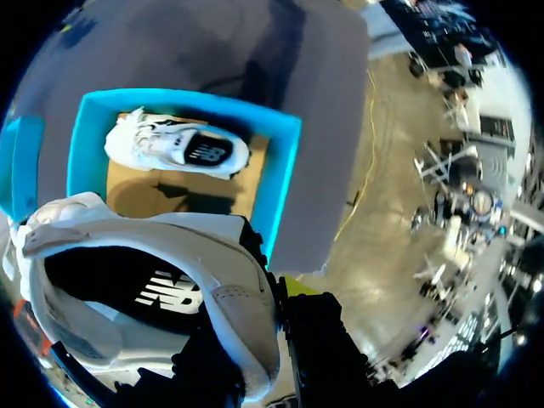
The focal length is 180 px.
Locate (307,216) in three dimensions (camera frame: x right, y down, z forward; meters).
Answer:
(0.089, 0.020, 0.433)

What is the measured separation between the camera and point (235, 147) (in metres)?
0.238

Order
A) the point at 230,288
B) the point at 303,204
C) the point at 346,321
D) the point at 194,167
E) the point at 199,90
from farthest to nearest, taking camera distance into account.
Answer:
the point at 346,321, the point at 303,204, the point at 199,90, the point at 194,167, the point at 230,288

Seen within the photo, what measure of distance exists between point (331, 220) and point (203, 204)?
31.8 centimetres

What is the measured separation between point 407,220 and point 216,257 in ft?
7.885

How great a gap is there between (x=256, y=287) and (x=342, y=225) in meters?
1.519

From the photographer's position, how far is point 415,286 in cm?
243.8

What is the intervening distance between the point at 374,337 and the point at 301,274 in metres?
3.831

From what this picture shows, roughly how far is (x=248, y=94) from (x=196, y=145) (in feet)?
0.522

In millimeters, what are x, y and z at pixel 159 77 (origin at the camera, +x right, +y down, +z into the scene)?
(-244, -285, 258)

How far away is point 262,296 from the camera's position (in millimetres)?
75

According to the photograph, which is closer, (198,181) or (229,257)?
(229,257)

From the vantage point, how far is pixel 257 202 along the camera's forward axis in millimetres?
358

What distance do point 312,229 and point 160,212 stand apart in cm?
36.2

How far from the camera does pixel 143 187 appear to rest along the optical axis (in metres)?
0.307

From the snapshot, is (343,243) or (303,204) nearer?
(303,204)

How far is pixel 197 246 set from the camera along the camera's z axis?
0.082 m

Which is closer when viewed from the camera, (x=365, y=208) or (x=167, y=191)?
(x=167, y=191)

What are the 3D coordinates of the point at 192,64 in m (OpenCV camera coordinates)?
(-0.171, -0.314, 0.271)

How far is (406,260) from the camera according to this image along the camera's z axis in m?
1.994

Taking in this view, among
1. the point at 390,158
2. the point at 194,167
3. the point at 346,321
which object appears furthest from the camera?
the point at 346,321

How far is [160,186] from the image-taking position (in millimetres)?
319

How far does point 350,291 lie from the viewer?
1.761 meters
